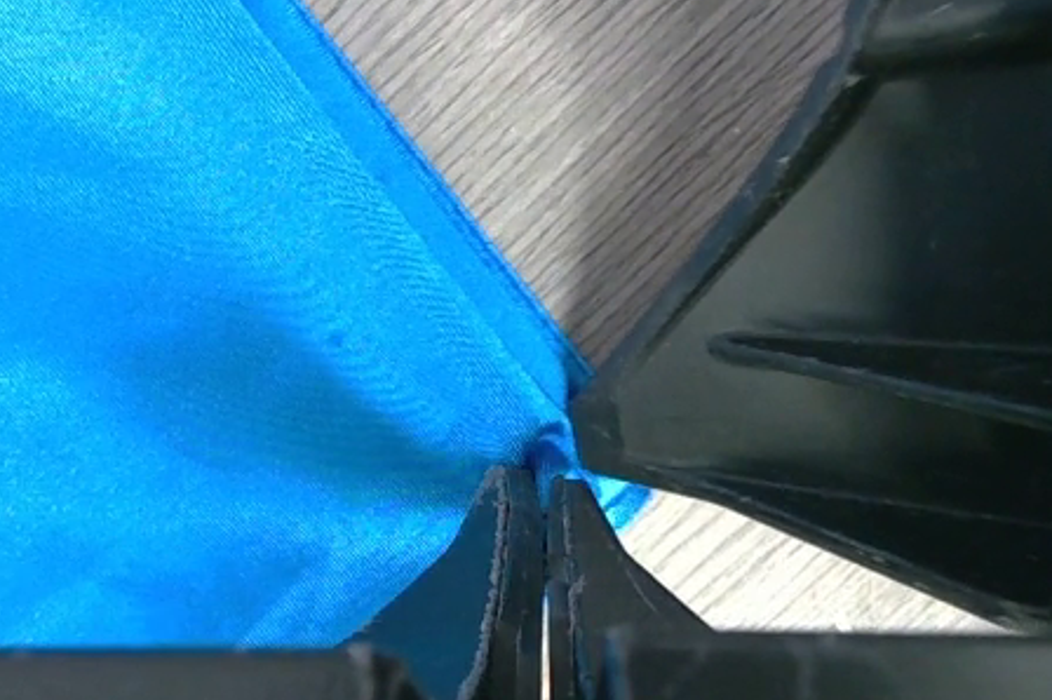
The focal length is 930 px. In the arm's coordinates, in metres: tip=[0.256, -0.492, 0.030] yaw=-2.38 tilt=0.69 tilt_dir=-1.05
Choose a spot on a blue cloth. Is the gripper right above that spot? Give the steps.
Blue cloth: pixel (174, 362)
Going straight down, the gripper lands at: (530, 476)
Gap right in the picture ≈ -0.056 m
Gap up in the picture ≈ 0.023 m
Picture right, in the arm's axes = (cos(yaw), sin(yaw)) = (cos(-2.38), sin(-2.38)) = (-0.724, -0.690)
Picture up, in the arm's axes = (-sin(yaw), cos(yaw)) = (0.690, -0.724)
Move = gap right · picture right + gap up · picture up = -0.056 · (-0.724, -0.690) + 0.023 · (0.690, -0.724) = (0.056, 0.022) m
New position = tip + move = (0.256, -0.492) + (0.056, 0.022) = (0.312, -0.470) m
Length of the move = √(0.056² + 0.022²) = 0.060 m
Lined up (within 0.02 m)? 0.060 ≥ 0.02, so no
